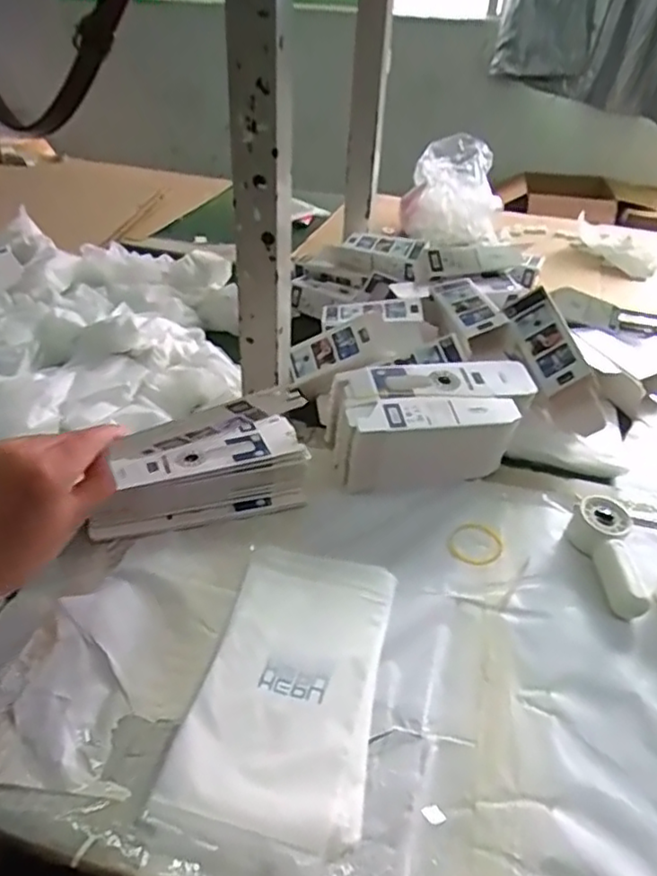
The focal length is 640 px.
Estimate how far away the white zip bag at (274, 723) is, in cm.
46.5
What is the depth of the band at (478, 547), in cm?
57.8
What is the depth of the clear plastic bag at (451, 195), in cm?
119.9
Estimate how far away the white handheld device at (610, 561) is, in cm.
55.0
